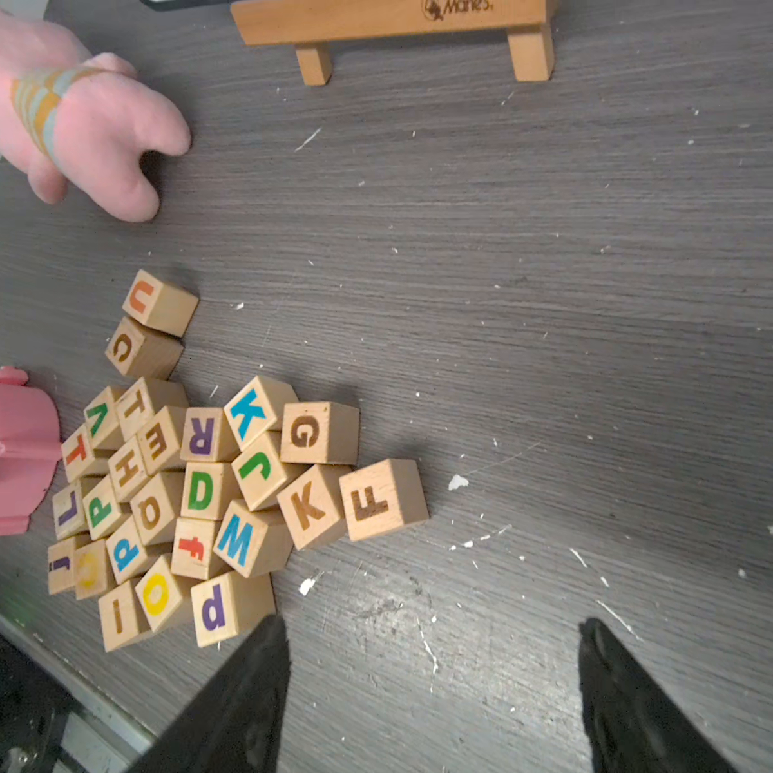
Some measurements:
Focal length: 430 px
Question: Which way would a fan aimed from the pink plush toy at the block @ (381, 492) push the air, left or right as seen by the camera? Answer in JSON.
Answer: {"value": "right"}

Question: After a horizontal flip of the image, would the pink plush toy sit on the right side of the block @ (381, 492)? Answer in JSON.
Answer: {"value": "yes"}

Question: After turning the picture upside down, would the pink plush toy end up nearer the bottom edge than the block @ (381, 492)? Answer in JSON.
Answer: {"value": "yes"}

